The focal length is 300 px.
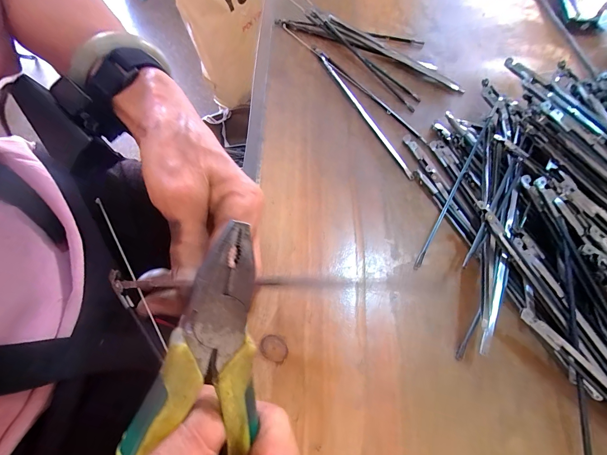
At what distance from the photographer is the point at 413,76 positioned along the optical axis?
309 millimetres

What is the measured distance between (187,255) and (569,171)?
0.895 feet

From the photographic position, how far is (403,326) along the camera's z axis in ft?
0.698

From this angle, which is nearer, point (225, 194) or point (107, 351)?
point (225, 194)

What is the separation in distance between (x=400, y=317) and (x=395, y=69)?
0.255m

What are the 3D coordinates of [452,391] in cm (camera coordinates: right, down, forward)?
(9.8, 10.8, 19.5)

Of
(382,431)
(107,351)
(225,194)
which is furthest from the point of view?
(107,351)

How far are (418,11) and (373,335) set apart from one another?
378 millimetres

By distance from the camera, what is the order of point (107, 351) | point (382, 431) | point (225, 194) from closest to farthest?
point (225, 194)
point (382, 431)
point (107, 351)

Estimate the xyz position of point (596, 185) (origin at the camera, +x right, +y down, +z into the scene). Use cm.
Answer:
(21.0, -3.0, 21.2)

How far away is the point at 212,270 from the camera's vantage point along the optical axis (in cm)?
11.0

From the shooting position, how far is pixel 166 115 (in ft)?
0.586

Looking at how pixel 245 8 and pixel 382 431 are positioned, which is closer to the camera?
pixel 382 431

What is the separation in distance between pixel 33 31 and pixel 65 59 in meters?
0.024

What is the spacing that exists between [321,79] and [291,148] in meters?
0.093

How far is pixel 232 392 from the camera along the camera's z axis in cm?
11.2

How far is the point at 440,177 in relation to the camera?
252 millimetres

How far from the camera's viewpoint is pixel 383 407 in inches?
7.63

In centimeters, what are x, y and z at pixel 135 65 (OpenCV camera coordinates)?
(-11.4, -11.0, 20.0)

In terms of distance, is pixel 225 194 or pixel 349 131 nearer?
pixel 225 194

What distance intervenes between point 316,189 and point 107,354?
0.227 meters

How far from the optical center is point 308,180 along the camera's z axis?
0.272m

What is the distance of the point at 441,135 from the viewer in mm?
271
